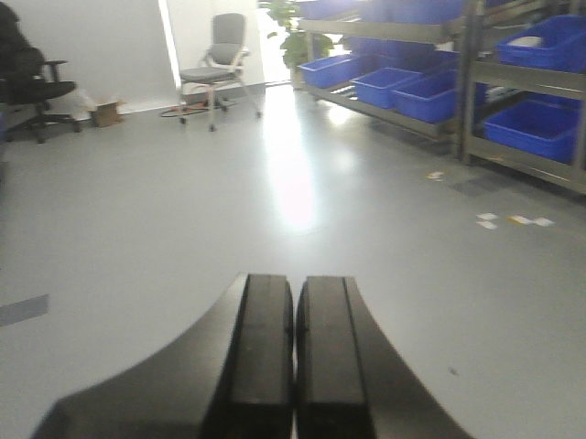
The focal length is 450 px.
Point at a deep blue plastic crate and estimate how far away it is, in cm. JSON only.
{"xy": [375, 87], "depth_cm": 302.0}
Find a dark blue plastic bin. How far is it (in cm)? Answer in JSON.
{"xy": [562, 49], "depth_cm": 199.9}
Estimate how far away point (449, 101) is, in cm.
264.2
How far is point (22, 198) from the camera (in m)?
2.74
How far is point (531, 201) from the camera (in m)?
2.15
